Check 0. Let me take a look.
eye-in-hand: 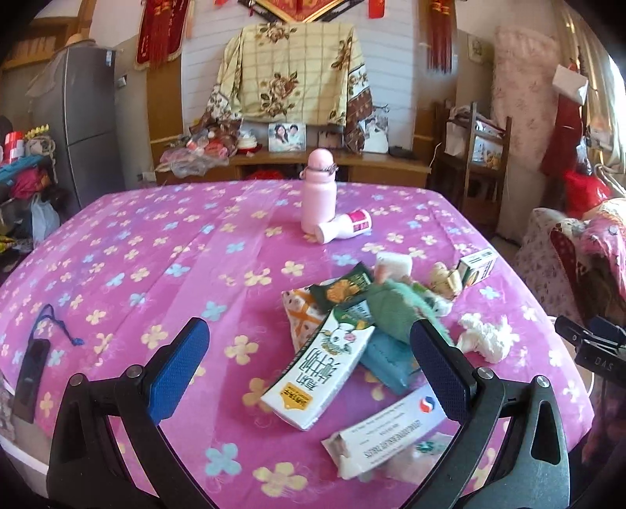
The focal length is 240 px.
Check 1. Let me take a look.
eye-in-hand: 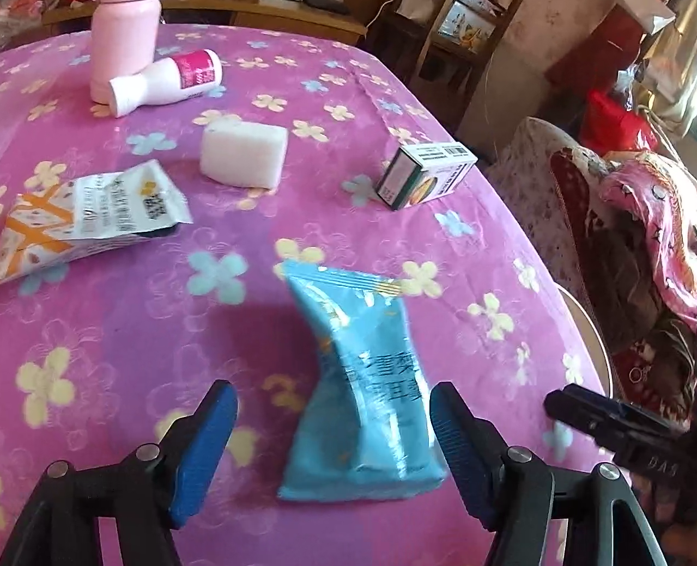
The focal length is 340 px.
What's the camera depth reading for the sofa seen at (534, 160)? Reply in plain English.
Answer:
About 82.9 centimeters.
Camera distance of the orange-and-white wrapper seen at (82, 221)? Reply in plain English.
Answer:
That's 14.1 centimeters.
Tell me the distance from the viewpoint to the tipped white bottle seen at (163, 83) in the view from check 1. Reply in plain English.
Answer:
I'd say 23.1 centimeters.
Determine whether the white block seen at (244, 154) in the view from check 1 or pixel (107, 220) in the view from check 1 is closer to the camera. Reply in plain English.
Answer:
Looks like pixel (107, 220) in the view from check 1.
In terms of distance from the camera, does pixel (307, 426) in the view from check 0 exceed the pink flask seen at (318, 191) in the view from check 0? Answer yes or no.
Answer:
no
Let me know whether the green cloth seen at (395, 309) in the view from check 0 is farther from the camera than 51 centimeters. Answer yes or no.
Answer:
no
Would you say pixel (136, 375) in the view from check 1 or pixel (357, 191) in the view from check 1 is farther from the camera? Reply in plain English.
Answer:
My answer is pixel (357, 191) in the view from check 1.
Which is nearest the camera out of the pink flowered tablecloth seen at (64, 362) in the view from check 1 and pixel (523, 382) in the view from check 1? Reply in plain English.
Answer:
The pink flowered tablecloth seen at (64, 362) in the view from check 1 sits closer.
